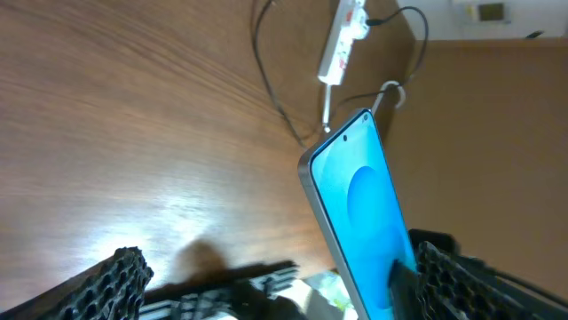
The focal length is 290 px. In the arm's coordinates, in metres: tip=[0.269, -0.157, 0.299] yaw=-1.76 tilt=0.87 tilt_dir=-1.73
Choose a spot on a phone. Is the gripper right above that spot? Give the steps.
Phone: at (342, 167)
Going straight down, the gripper lands at: (38, 107)
Gap right in the image ≈ 0.073 m
Gap up in the image ≈ 0.003 m
Image right, in the arm's axes = (cos(yaw), sin(yaw)) = (cos(-1.76), sin(-1.76)) = (-0.188, -0.982)
Image up, in the arm's axes = (-sin(yaw), cos(yaw)) = (0.982, -0.188)
Move = gap right × image right + gap up × image up = 0.073 × (-0.188, -0.982) + 0.003 × (0.982, -0.188) = (-0.011, -0.072) m
New position = tip + move = (0.269, -0.157) + (-0.011, -0.072) = (0.258, -0.229) m
Distance to move = √((-0.011)² + (-0.072)²) = 0.073 m
Lined up (within 0.02 m)? 0.073 ≥ 0.02, so no
